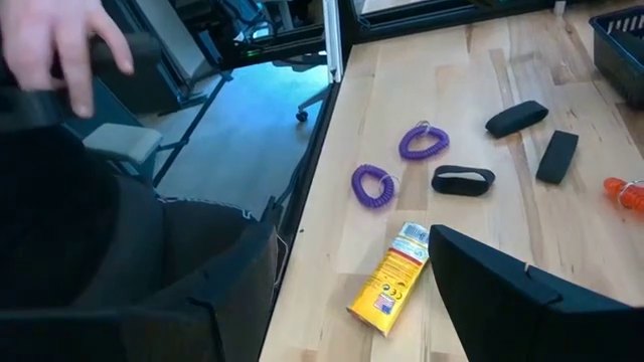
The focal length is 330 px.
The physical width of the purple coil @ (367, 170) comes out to 41 millimeters.
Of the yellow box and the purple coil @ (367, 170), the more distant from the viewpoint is the purple coil.
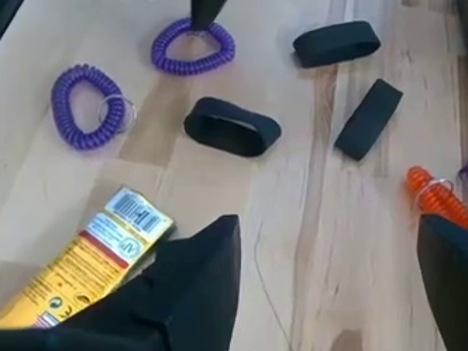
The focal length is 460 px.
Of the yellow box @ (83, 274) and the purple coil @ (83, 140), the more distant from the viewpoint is the purple coil.
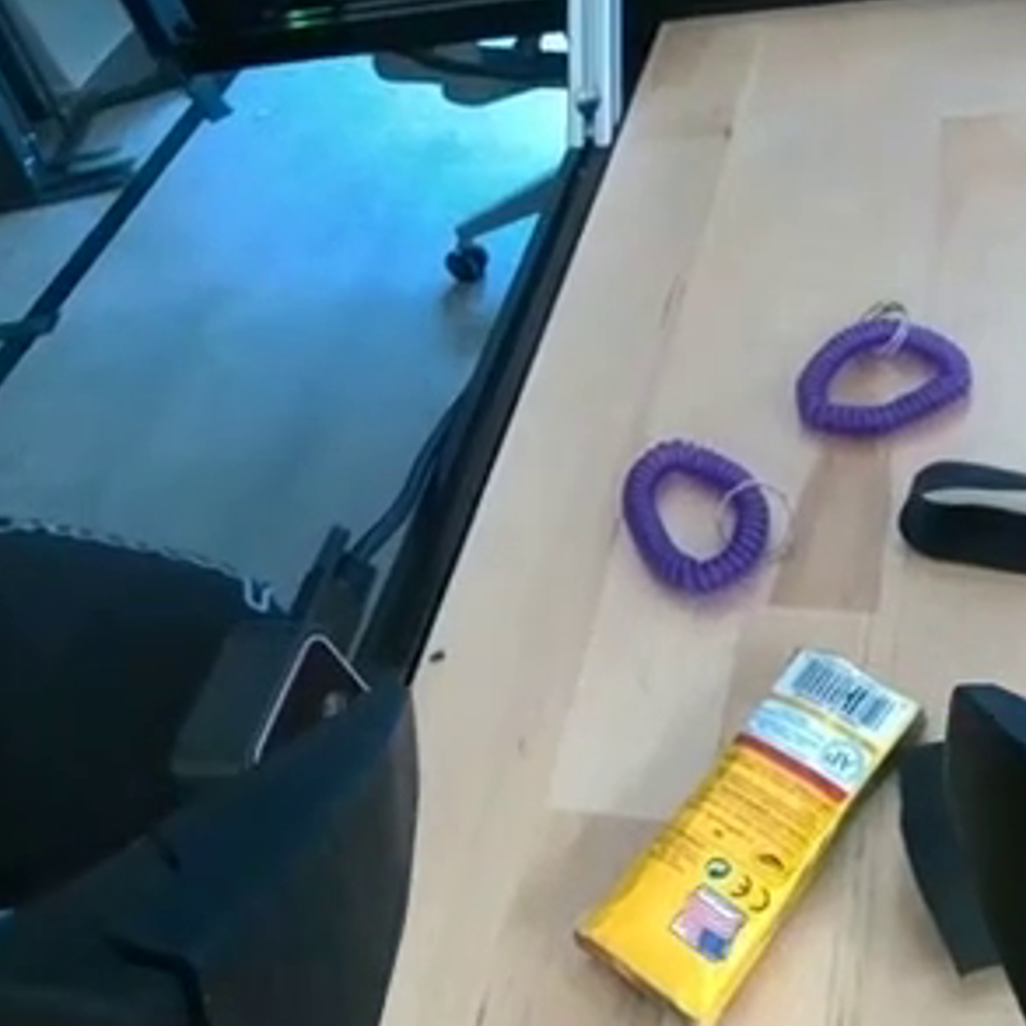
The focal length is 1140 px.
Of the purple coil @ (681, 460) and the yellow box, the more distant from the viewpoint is the purple coil.
